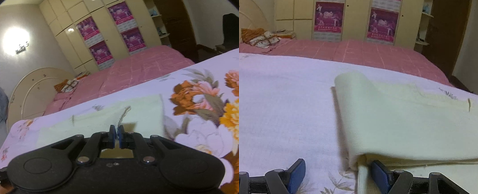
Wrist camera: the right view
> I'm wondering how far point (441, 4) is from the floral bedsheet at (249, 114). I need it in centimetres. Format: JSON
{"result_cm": 329.0}
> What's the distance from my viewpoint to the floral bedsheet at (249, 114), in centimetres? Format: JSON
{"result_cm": 15.3}
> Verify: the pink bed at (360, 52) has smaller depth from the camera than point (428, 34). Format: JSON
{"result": true}
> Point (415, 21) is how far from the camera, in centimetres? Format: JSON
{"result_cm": 220.7}
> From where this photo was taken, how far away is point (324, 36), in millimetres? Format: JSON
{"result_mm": 2244}
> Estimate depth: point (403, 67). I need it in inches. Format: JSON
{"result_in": 49.8}
